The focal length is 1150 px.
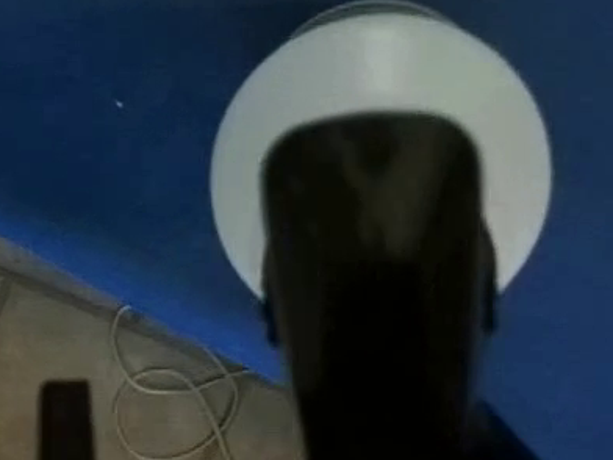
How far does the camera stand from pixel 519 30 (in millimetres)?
369

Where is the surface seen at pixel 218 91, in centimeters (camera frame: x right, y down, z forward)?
(-2.8, -4.3, 36.0)

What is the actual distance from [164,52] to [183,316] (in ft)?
0.281

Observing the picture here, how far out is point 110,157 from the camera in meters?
0.360

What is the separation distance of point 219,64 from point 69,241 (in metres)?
0.073

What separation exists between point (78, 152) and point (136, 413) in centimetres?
104.2

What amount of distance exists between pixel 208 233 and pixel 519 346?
0.357 ft

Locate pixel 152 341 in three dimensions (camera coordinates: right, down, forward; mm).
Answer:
(-178, 130, 1335)

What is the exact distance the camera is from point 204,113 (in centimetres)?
36.1

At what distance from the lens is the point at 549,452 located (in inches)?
16.12

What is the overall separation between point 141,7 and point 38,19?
3.2 centimetres

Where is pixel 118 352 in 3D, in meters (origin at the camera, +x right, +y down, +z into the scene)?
(-0.219, 0.144, 1.334)

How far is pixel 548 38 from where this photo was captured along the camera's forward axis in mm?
370

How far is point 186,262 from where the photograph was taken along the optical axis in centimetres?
37.1

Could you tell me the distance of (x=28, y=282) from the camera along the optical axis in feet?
4.245

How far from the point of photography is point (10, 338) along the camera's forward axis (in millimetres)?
1313

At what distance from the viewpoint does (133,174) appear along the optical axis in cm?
36.2
